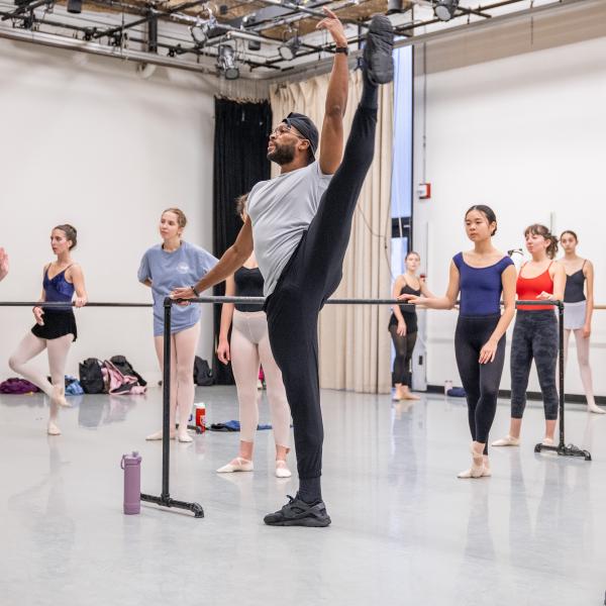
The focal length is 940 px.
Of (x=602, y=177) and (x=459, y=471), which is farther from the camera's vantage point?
(x=602, y=177)

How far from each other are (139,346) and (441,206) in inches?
148

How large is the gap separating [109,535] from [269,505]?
32.9 inches

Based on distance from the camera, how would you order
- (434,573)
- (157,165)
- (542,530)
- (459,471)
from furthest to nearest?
(157,165) > (459,471) > (542,530) > (434,573)

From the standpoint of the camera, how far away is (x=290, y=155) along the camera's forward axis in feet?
11.9

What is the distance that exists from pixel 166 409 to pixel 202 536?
69 centimetres

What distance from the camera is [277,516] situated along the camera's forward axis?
3676 millimetres

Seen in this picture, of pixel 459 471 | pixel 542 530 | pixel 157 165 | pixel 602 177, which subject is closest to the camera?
pixel 542 530

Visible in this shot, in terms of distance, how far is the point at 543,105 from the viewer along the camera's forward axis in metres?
9.23

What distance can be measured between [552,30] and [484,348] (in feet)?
18.4

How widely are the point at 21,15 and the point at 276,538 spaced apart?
7.58 m

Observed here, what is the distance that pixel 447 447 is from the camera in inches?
233

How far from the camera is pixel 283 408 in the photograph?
15.7ft

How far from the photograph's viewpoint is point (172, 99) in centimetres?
1107

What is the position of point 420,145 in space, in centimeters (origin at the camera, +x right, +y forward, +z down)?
(130, 1032, -173)

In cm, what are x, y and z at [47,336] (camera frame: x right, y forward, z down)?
(-169, 622, 22)

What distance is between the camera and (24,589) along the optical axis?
9.18 feet

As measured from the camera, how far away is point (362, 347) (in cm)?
1033

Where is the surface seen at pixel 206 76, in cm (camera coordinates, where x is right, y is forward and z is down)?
(-117, 1138, -275)

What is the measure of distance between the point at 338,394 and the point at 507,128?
128 inches

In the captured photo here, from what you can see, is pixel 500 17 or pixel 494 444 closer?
pixel 494 444

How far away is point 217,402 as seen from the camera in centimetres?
887

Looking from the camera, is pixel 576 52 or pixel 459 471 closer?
pixel 459 471
